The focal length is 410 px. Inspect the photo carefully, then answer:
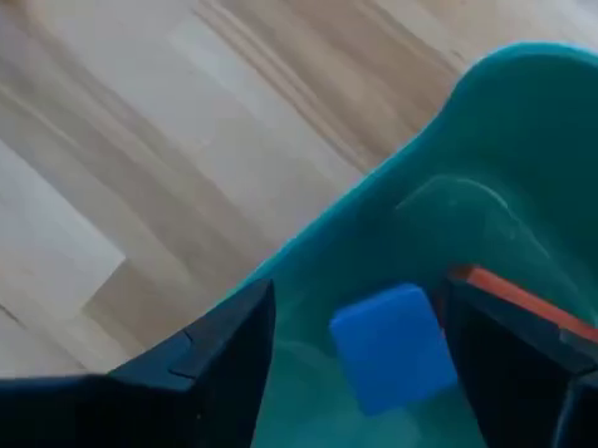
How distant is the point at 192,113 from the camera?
0.19 metres

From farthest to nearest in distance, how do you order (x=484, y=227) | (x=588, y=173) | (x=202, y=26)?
1. (x=202, y=26)
2. (x=484, y=227)
3. (x=588, y=173)

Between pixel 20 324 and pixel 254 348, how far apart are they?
0.539 feet

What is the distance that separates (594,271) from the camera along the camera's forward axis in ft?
0.52

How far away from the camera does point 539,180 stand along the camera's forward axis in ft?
0.50

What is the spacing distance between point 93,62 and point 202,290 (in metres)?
0.12

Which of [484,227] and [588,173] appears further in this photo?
[484,227]

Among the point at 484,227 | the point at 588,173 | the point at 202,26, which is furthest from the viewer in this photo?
the point at 202,26

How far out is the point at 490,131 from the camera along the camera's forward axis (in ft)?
0.47

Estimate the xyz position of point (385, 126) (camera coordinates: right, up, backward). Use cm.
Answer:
(3.9, 4.4, -18.3)

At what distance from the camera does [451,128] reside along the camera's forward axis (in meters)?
0.14

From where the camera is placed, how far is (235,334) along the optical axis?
0.07m

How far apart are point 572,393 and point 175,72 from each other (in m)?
0.19

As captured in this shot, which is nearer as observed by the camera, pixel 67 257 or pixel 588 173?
pixel 588 173

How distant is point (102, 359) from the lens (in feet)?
0.63

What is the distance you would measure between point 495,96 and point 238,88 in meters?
0.11

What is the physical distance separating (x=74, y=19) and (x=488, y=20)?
19.4 centimetres

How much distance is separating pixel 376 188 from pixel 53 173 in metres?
0.15

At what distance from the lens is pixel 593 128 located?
4.65 inches

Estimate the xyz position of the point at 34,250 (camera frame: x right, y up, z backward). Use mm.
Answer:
(-123, -12, -197)

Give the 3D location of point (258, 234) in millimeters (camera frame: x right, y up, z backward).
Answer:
(-18, -4, -187)

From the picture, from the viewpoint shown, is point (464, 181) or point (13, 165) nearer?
point (464, 181)

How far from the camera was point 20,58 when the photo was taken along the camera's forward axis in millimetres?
202
